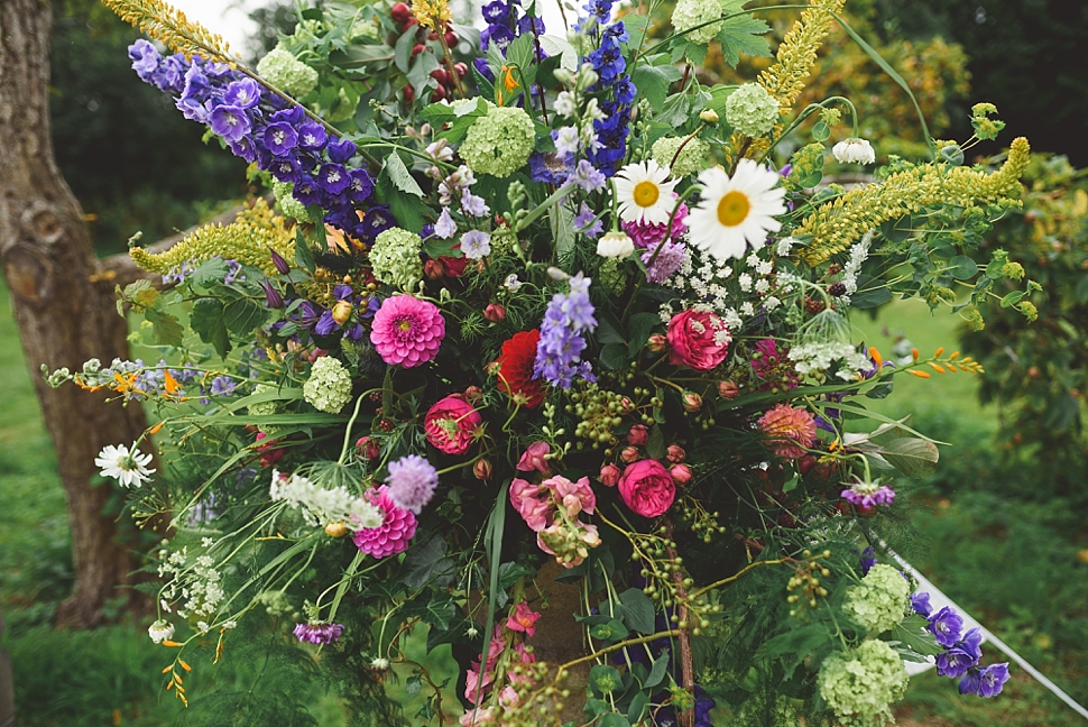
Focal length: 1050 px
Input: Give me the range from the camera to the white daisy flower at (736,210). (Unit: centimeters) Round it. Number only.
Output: 78
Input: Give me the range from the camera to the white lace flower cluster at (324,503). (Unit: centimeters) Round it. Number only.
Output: 78
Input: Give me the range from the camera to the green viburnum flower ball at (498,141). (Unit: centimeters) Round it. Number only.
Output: 87
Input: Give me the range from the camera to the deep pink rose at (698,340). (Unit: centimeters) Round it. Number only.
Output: 85
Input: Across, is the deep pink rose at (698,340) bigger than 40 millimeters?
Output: yes
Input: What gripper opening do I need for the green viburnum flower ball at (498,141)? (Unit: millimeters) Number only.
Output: 64
